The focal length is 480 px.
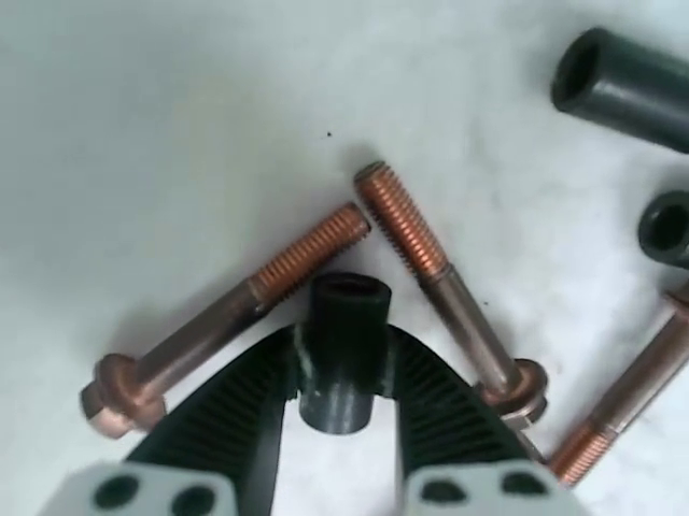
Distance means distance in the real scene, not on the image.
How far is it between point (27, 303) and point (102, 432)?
4.2 cm

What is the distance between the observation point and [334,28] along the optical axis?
12.3 cm

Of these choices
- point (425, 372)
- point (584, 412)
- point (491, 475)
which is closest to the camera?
point (491, 475)

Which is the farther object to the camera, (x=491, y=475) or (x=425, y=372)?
(x=425, y=372)

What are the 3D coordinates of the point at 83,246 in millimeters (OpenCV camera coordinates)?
(-74, -3, 132)

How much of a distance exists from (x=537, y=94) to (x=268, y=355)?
10.1cm

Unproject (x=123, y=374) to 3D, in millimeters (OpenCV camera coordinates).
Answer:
(-64, 32, 136)

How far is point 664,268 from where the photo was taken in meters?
0.159

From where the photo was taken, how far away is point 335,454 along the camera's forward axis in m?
0.163

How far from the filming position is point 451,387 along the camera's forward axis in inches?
4.14

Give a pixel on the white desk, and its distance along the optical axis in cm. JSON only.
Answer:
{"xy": [162, 129], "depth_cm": 12.4}

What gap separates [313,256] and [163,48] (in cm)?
6.4

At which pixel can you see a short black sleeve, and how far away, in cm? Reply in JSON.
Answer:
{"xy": [345, 313], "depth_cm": 11.5}

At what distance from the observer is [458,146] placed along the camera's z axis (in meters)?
0.137

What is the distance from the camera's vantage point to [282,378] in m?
0.117

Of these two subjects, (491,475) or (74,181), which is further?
(74,181)

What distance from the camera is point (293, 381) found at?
0.123m

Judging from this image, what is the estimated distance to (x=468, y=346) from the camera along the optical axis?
0.144 metres

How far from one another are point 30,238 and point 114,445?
0.070 m
